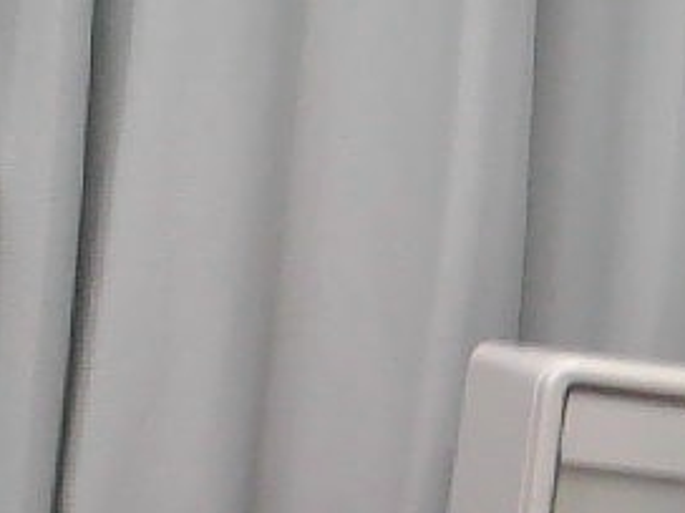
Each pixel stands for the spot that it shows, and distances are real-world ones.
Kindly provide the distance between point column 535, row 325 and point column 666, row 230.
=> 0.094 m
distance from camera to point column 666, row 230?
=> 0.700 m
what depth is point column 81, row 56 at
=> 0.696 m
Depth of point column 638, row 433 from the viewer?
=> 0.402 m
